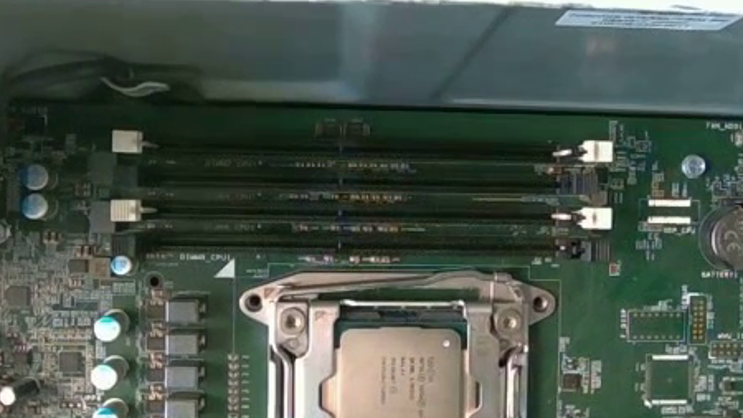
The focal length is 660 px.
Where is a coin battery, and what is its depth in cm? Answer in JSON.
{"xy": [733, 237], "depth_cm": 21.6}
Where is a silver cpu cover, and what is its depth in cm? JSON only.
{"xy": [284, 367], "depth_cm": 20.7}
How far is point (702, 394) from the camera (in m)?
0.221
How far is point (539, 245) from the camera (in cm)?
21.3
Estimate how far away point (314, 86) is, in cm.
18.9
